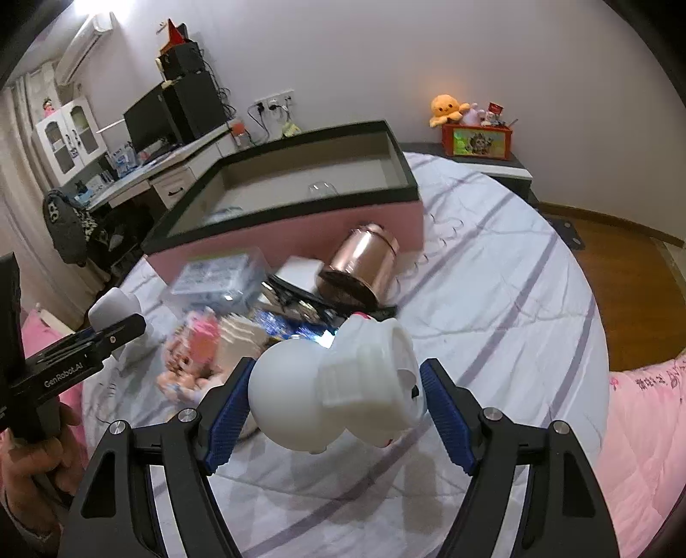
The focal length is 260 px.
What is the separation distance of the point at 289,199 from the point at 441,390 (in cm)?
29.5

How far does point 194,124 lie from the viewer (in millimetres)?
981

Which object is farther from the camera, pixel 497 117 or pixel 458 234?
pixel 497 117

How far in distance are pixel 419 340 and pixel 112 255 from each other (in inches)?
78.93

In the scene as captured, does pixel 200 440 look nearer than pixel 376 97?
Yes

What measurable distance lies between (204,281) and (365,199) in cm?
14.3

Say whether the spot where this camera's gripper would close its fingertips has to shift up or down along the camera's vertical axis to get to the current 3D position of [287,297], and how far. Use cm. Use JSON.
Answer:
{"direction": "up", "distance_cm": 3.5}

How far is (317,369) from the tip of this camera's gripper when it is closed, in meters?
0.048

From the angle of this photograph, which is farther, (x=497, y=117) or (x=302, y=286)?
(x=497, y=117)

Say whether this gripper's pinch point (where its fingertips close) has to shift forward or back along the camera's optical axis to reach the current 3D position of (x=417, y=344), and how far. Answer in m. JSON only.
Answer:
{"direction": "forward", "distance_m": 0.029}

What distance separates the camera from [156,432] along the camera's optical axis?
2.49 inches

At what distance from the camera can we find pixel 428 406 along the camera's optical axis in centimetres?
9.6

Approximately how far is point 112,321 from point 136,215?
6.357 feet

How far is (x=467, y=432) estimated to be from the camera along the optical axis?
2.50 inches

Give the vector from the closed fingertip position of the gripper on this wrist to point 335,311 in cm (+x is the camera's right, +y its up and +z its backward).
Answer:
(-0.2, 2.6, -3.6)

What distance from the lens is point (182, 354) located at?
0.160m

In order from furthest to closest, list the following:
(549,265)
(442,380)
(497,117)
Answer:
1. (497,117)
2. (549,265)
3. (442,380)

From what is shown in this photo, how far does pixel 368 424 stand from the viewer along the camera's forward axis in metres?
0.077

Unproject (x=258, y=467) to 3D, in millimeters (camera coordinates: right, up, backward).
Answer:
(-46, -100, -125)

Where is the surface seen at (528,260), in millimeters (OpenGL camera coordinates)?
(159, 28, -178)

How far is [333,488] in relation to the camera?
0.367 ft

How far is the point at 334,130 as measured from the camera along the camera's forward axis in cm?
34.0

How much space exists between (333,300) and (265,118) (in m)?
1.484

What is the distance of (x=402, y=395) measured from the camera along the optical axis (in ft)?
0.236

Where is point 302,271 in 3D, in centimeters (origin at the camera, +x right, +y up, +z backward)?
(-2.7, 1.8, -19.9)

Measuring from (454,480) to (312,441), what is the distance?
8.1 cm

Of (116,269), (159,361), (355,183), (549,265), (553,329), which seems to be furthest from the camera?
(116,269)
